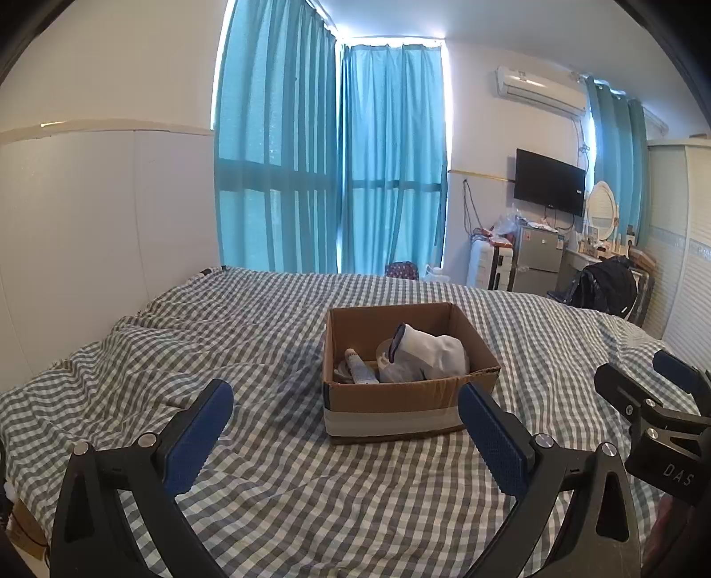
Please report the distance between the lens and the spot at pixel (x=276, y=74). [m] Its depth is about 1.00 m.
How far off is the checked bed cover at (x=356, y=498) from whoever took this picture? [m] 0.23 m, roughly.
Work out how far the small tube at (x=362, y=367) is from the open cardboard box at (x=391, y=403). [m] Somewhere around 0.12 m.
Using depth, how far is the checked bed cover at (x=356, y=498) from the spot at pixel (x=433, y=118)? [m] I get 2.52 m.
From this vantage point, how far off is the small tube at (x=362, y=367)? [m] It's about 0.40 m away.
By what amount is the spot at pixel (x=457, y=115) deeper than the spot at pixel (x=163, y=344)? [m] It's 1.32 m farther away.
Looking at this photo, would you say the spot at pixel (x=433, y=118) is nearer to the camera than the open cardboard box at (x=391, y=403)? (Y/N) N.
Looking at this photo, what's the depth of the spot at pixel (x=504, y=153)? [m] Somewhere near 1.72 m.
